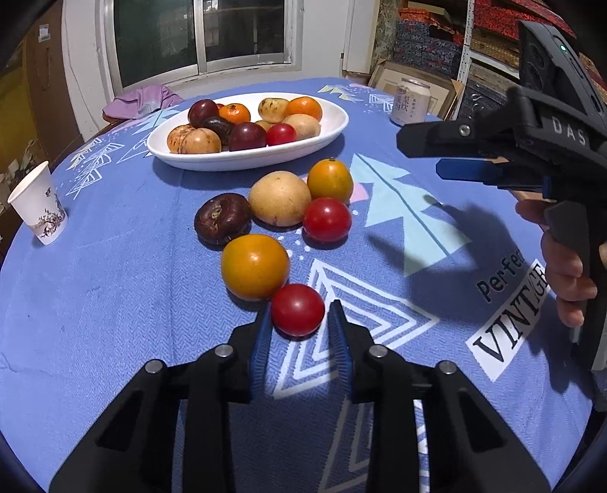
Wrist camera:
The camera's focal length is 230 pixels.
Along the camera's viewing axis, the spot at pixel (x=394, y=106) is 332 millimetres out.
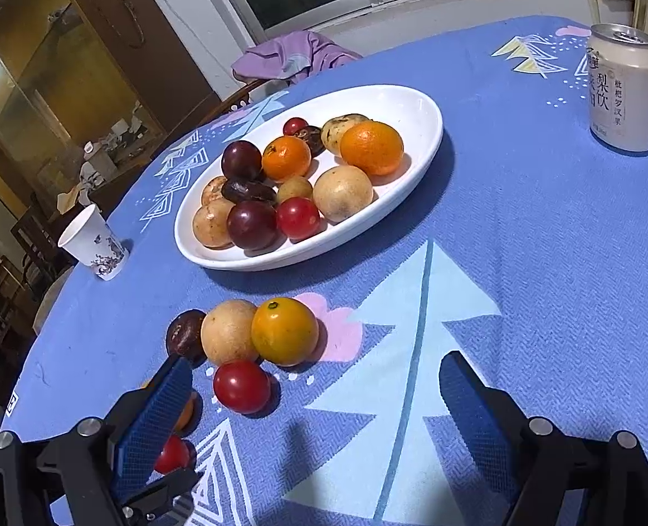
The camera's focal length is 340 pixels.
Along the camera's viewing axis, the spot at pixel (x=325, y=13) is 1155 millimetres out.
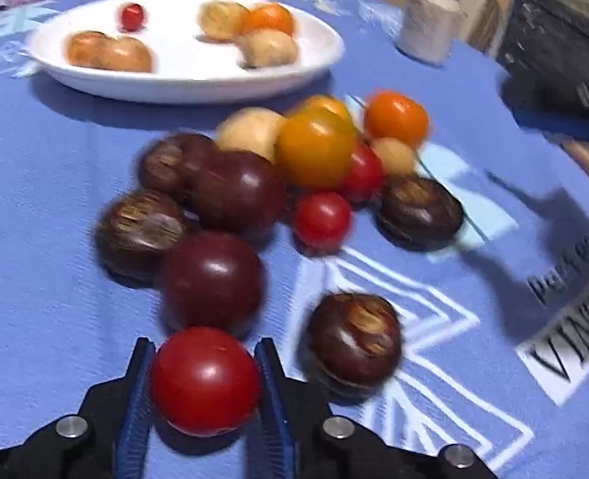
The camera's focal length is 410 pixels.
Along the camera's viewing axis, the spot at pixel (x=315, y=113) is 174 millimetres out.
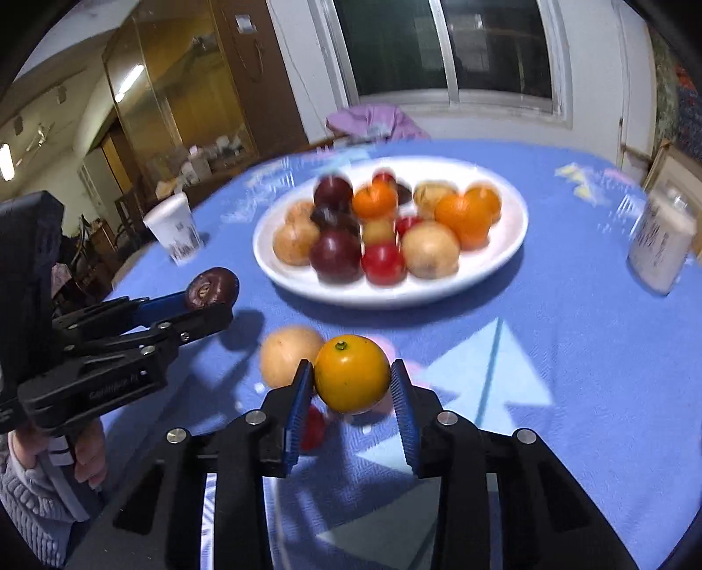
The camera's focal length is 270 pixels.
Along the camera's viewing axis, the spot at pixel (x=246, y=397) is 166 millimetres out.
